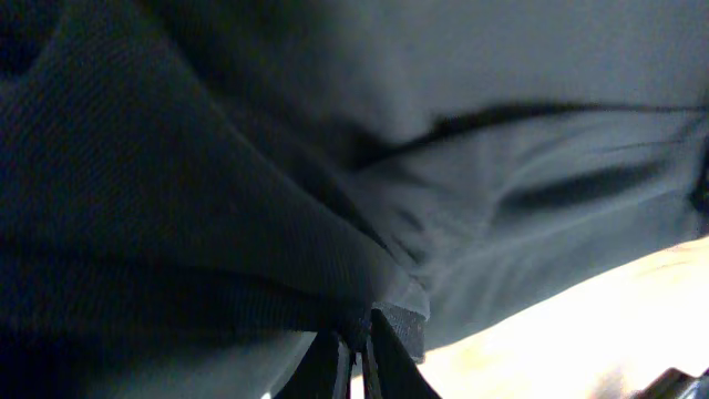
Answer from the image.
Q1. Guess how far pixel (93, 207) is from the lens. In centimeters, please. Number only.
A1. 9.0

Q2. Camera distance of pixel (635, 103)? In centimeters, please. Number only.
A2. 22.9

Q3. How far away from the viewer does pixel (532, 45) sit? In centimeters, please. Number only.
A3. 16.8

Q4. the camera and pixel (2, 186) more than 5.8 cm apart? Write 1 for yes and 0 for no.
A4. 1

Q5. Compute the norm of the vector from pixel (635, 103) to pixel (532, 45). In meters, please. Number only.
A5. 0.115

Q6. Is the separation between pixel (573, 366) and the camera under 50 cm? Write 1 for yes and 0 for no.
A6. 1

